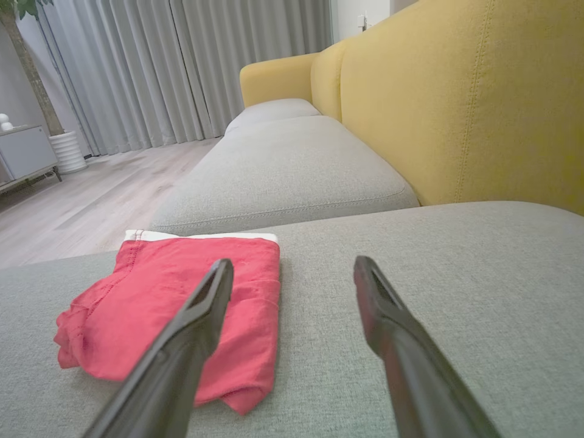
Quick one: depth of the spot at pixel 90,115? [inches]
~133.3 in
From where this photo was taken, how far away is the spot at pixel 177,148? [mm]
~3182 mm
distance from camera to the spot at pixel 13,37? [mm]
~2510 mm
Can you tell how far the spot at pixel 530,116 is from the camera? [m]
~0.463 m
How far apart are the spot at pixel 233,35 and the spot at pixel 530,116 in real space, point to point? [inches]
~131.2 in
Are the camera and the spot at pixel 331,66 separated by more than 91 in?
No
